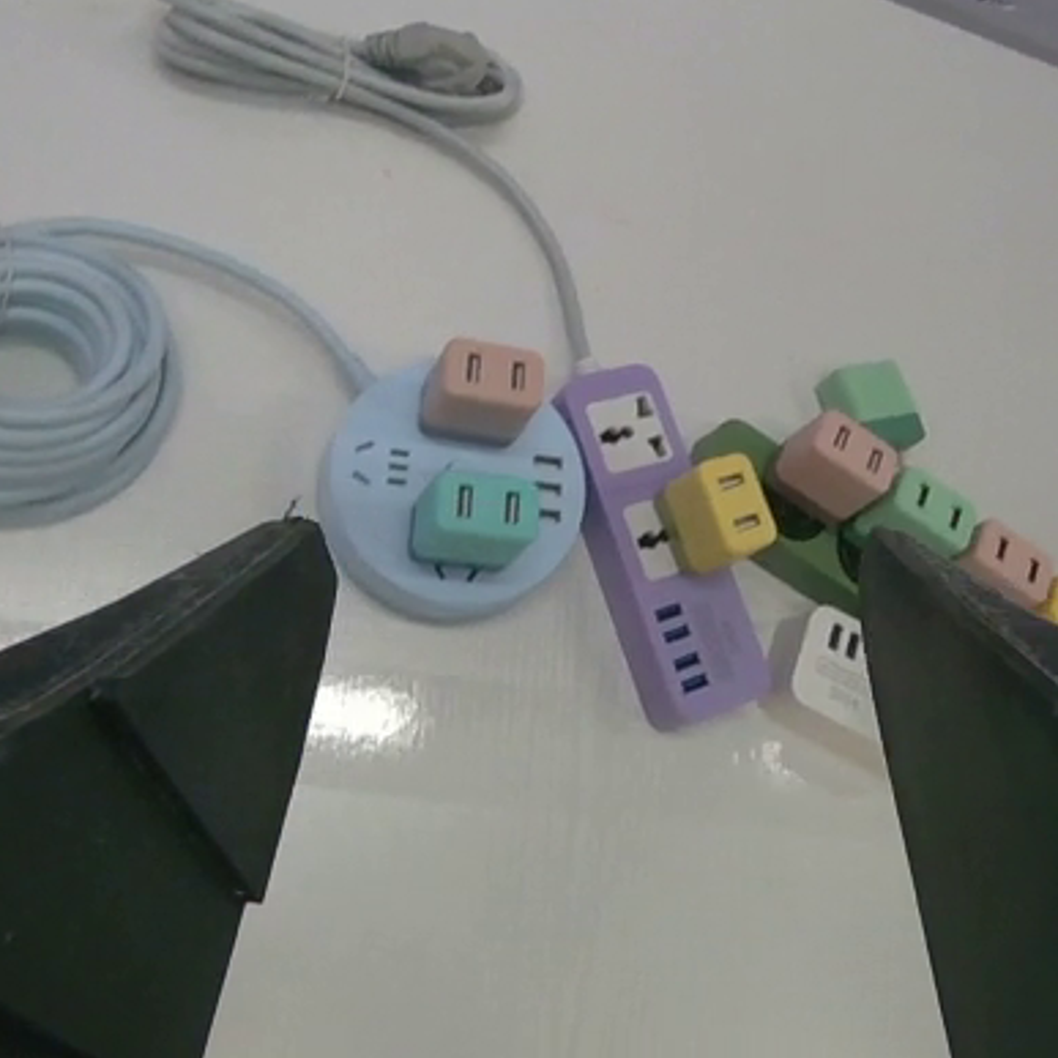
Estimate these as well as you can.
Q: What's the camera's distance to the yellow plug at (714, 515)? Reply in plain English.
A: 42.7 cm.
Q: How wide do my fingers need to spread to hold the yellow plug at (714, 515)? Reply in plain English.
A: Maybe 4.3 cm.
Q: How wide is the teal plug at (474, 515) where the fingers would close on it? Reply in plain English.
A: Approximately 4.8 cm.
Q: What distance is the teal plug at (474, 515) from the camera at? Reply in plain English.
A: Estimated at 40.1 cm.
